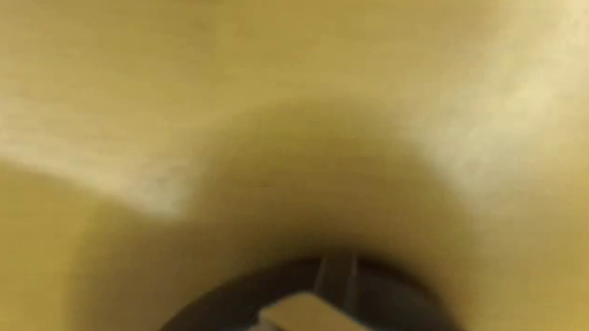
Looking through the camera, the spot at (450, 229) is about 0.290 m away.
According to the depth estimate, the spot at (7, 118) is 0.282 m from the camera.
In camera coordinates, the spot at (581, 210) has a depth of 0.278 m.
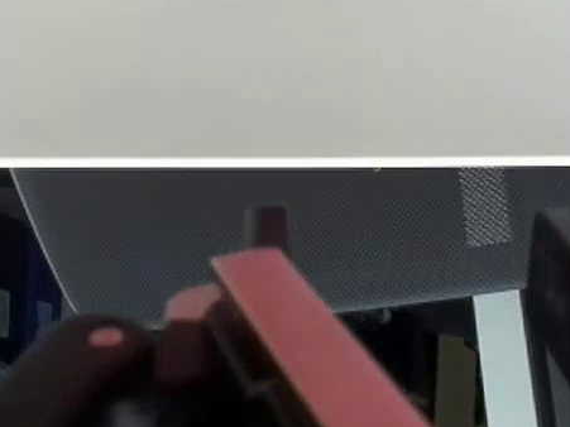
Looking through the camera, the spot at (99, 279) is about 0.693 m away.
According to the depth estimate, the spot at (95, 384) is 0.106 m from the camera.
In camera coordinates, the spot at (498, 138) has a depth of 0.386 m.
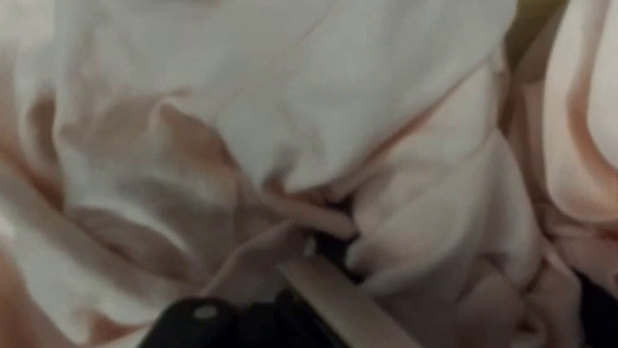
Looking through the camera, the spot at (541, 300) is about 0.138 m away.
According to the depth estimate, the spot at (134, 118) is 0.158 m from the camera.
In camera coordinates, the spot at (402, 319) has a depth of 0.132 m.
